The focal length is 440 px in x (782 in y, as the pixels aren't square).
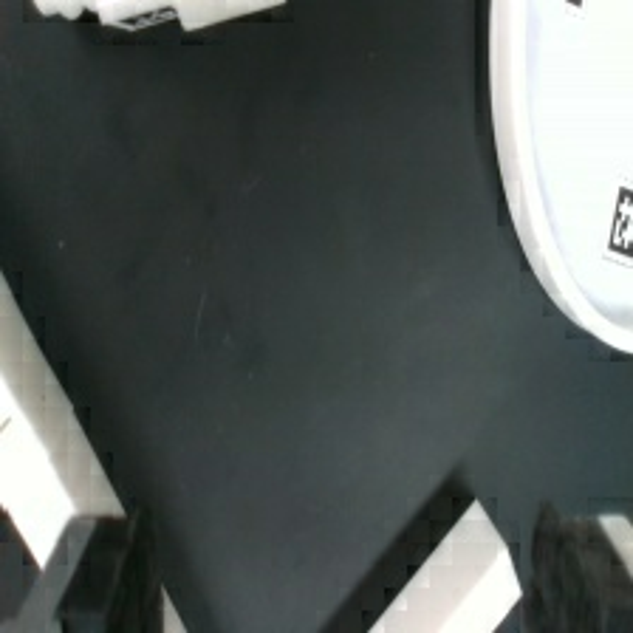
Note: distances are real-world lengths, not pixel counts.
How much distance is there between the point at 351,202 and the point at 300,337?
4.5 cm

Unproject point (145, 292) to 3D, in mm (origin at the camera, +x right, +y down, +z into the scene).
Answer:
(-80, -5, 204)

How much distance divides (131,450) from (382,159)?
144 millimetres

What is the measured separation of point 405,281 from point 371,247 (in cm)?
2.1

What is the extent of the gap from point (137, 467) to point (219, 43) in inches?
4.64

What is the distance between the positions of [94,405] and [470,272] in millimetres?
188

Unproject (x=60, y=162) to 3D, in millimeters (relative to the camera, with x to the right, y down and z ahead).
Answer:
(-110, -36, 190)

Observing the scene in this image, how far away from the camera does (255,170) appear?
0.206 metres

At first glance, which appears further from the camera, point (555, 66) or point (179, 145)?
point (555, 66)

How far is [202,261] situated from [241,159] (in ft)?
0.106

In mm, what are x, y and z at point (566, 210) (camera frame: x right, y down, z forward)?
(128, -30, 233)

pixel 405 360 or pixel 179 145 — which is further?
pixel 405 360

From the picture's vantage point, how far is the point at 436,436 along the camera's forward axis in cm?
24.4

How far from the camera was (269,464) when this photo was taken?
0.746ft

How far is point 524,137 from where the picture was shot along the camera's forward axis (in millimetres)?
207

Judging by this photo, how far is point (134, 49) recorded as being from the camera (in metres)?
0.190

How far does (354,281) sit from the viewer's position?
0.730 ft

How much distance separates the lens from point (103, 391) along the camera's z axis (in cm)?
20.6

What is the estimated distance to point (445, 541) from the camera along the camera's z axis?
24.8 centimetres

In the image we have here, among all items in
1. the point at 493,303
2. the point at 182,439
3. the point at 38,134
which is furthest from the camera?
the point at 493,303

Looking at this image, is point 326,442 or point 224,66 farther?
point 326,442

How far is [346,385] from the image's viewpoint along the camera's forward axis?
229 millimetres

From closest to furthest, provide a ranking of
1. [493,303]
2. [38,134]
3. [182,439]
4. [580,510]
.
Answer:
[38,134]
[182,439]
[493,303]
[580,510]
